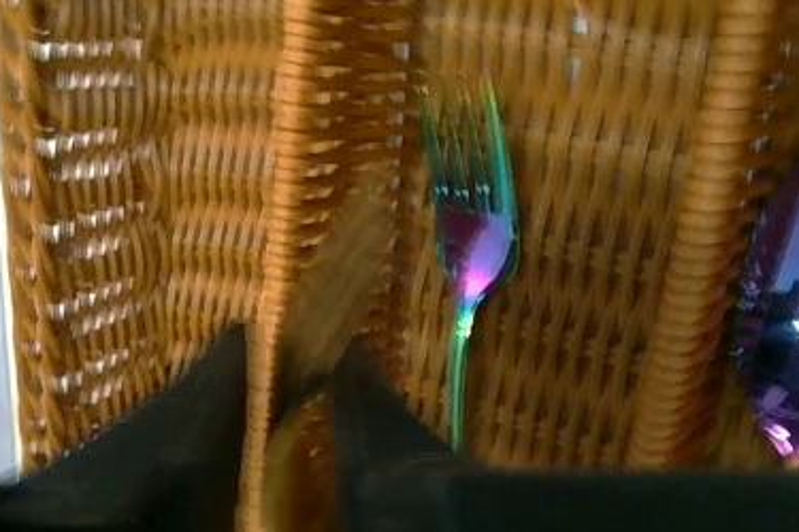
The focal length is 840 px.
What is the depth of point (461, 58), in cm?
20.9
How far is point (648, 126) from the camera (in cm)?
18.6
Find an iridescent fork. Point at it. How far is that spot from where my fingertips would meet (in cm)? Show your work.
Where the fingertips would meet: at (288, 340), depth ≈ 14.9 cm
Iridescent fork: at (465, 133), depth ≈ 21.0 cm
Forward = object depth - fingertip depth = 21.0 - 14.9 = 6.1 cm
Right of the fingertips ≈ 4.2 cm
Down from the fingertips ≈ -4.5 cm
Distance = √(forward² + right² + down²) = √(6.1² + 4.2² + (-4.5)²) = 8.7 cm
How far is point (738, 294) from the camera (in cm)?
16.1
